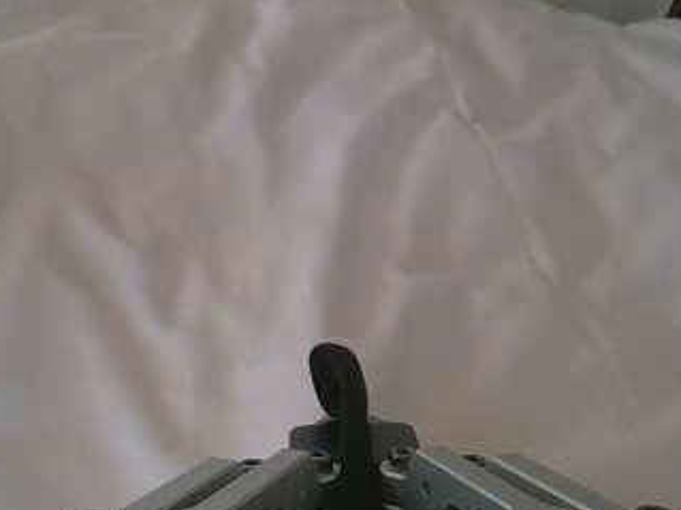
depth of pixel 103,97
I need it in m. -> 0.536
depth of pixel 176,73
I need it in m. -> 0.611
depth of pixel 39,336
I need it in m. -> 0.321
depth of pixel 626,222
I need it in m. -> 0.619
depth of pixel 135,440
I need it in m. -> 0.293
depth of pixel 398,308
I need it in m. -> 0.406
